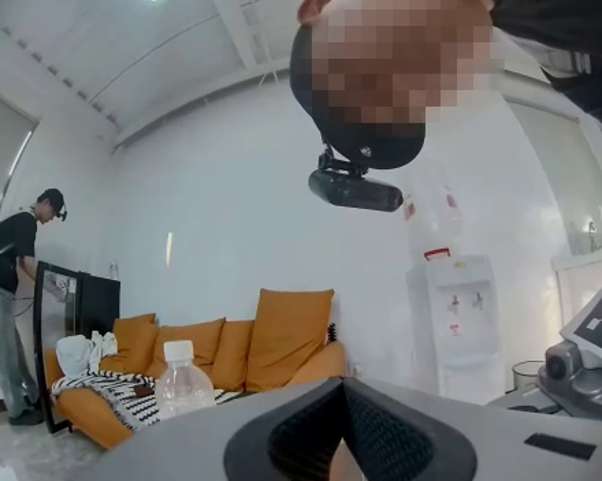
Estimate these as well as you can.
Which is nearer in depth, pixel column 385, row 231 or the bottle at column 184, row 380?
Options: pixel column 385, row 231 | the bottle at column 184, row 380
the bottle at column 184, row 380
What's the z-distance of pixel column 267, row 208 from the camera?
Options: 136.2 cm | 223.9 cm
136.2 cm
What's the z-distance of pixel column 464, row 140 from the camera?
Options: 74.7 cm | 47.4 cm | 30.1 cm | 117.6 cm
117.6 cm
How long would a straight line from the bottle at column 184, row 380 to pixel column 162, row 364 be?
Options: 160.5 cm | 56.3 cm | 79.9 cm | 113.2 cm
113.2 cm
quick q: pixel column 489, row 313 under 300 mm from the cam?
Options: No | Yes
No
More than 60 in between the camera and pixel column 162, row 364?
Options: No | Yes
No
